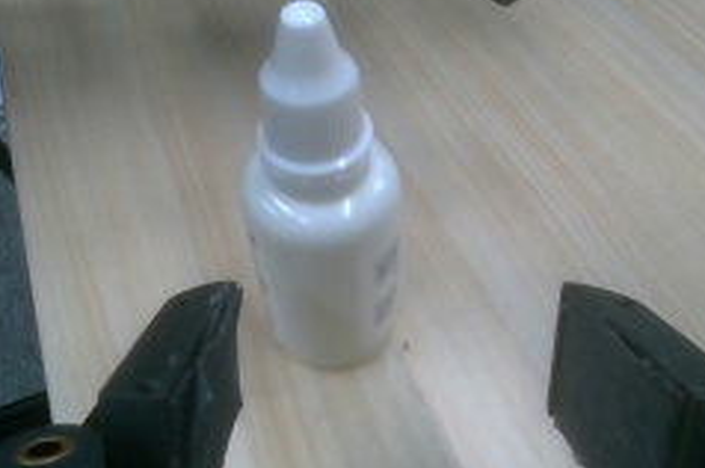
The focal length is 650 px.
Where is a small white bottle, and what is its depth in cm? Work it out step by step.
Location: (321, 176)
Endpoints: (244, 183), (398, 183)
Apparent size = 398 - 244 = 154 px
Actual size ≈ 2.8 cm
Depth = focal length · actual size / apparent size = 650 · 2.8 / 154 = 11.8 cm
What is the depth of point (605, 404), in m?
0.09
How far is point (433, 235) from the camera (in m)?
0.18
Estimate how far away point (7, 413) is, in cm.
33.8
